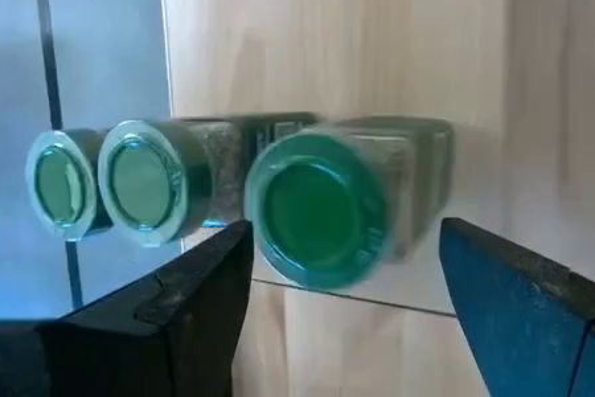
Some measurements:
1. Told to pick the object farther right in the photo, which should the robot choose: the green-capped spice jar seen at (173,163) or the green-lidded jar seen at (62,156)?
The green-capped spice jar.
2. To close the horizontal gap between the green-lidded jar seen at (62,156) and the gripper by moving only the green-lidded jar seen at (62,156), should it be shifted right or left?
Right.
